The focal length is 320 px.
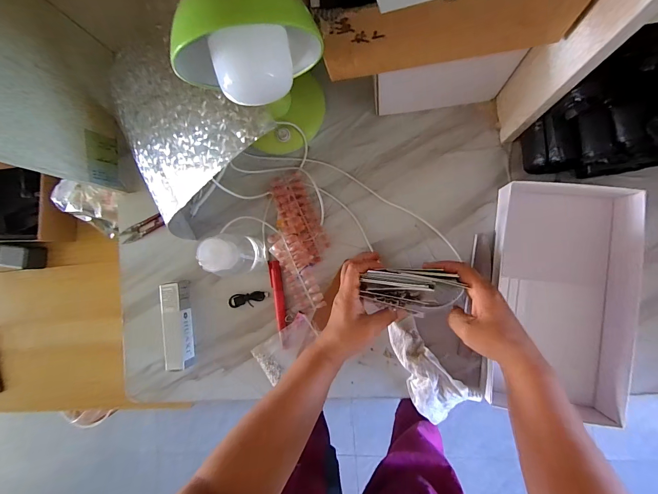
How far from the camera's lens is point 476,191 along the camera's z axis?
473 millimetres

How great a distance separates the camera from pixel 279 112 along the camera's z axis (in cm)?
49.1

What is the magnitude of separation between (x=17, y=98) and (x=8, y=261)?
0.780 m

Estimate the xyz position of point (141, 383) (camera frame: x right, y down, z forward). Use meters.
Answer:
(-0.327, 0.238, 0.557)

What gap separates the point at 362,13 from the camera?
24.6cm

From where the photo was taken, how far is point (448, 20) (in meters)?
0.243

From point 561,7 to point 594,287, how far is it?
0.364m

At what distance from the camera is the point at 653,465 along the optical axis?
43.12 inches

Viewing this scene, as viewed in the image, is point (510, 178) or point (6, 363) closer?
point (510, 178)

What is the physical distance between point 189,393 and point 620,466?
1505mm

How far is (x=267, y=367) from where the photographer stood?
51.0 cm

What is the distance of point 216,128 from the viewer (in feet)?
1.157

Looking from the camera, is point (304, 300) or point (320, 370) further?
point (304, 300)

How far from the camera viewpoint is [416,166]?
1.600 feet

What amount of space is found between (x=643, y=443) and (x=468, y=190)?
4.364ft

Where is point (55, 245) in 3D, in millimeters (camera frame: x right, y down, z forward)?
(-725, -3, 849)

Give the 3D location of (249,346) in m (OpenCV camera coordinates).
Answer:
(-0.130, 0.163, 0.522)

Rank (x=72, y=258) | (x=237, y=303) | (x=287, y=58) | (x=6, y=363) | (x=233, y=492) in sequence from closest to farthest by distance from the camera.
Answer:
(x=287, y=58)
(x=233, y=492)
(x=237, y=303)
(x=72, y=258)
(x=6, y=363)

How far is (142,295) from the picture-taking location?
1.886 feet

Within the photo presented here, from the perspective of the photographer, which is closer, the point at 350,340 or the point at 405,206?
the point at 350,340

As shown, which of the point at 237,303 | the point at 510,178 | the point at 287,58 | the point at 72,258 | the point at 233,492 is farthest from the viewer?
the point at 72,258

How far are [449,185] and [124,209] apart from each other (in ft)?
1.843

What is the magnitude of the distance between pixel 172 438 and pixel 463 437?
1330 millimetres
